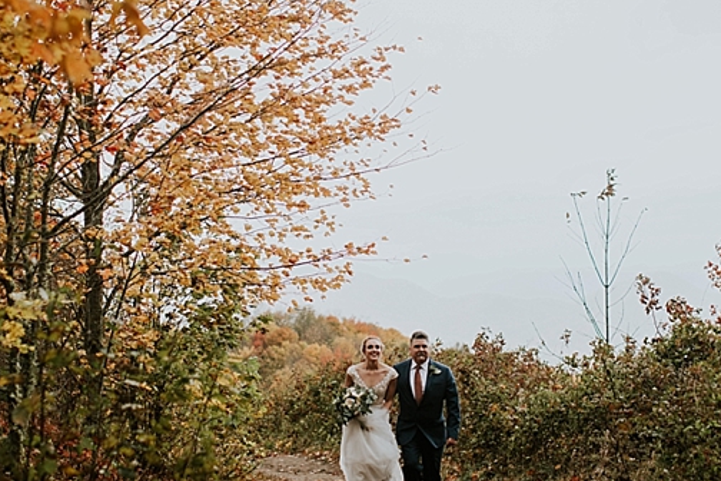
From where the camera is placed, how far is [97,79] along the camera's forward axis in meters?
7.32

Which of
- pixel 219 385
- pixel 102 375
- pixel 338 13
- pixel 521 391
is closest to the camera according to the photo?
pixel 102 375

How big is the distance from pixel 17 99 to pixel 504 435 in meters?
8.97

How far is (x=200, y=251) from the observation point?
8413mm

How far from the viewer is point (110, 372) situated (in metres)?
5.00

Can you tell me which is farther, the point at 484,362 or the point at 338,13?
the point at 484,362

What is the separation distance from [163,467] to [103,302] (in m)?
5.99

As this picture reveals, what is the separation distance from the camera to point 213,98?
8308mm

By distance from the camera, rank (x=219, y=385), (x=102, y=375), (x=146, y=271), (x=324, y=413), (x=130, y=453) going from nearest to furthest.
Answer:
(x=130, y=453) < (x=102, y=375) < (x=219, y=385) < (x=146, y=271) < (x=324, y=413)

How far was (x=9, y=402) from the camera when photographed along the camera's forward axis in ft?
20.7

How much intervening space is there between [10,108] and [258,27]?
3.41 metres

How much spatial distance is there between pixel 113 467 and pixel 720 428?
3830 millimetres

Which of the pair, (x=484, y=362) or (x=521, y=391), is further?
(x=484, y=362)

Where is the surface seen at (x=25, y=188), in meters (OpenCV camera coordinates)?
(-2.64, -0.41, 7.01)

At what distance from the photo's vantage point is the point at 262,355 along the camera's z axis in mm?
28748

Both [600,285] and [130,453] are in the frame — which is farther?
[600,285]

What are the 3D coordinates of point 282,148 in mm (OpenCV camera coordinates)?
(-800, -947, 9109)

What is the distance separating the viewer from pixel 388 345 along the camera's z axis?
23625 millimetres

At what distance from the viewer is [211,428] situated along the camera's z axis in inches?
256

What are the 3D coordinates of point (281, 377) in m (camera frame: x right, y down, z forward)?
(-2.21, 3.79, 24.89)

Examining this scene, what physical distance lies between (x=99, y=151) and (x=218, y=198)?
1.18m

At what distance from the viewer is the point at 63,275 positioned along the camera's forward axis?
29.4 ft

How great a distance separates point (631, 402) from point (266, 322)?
362cm
